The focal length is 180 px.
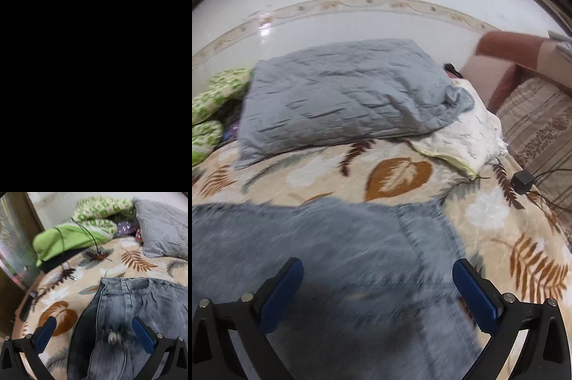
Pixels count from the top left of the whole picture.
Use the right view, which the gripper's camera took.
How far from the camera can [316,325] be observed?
13.1 centimetres

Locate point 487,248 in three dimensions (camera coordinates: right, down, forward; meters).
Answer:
(0.163, 0.086, 0.231)

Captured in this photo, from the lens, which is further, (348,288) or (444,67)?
(444,67)

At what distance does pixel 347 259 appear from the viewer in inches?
6.94

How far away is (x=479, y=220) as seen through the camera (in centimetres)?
27.3

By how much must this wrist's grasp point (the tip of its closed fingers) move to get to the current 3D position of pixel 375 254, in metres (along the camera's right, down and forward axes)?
(-0.004, 0.020, 0.055)

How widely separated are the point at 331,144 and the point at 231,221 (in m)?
0.297

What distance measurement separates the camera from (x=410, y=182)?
34.8 cm

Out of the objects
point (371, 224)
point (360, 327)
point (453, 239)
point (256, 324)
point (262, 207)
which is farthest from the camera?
point (262, 207)

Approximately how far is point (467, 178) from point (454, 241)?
0.192 metres

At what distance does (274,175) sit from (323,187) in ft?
0.451

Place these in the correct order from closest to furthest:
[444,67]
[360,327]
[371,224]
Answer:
[360,327], [371,224], [444,67]

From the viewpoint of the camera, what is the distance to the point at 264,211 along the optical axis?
0.273m

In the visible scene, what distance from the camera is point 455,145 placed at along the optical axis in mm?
380

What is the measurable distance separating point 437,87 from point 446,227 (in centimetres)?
33.6

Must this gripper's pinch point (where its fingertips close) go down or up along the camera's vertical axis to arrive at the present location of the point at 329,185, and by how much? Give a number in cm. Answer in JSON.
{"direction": "up", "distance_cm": 5.8}

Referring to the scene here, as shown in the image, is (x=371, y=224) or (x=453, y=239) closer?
(x=453, y=239)

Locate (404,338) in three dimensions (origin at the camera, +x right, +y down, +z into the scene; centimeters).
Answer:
(2.4, 14.3, 13.0)

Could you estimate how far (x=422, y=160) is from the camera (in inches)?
16.08

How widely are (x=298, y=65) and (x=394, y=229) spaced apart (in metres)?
0.529

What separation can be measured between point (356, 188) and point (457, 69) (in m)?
0.883

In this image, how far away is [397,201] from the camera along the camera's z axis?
0.307m

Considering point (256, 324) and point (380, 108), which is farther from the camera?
point (380, 108)

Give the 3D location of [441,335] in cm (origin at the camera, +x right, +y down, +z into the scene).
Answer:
(6.4, 14.7, 13.2)

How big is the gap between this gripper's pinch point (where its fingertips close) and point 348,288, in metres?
0.068

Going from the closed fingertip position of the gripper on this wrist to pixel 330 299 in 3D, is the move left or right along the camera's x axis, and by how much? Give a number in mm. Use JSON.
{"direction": "left", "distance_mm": 48}

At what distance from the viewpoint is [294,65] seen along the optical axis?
1.307ft
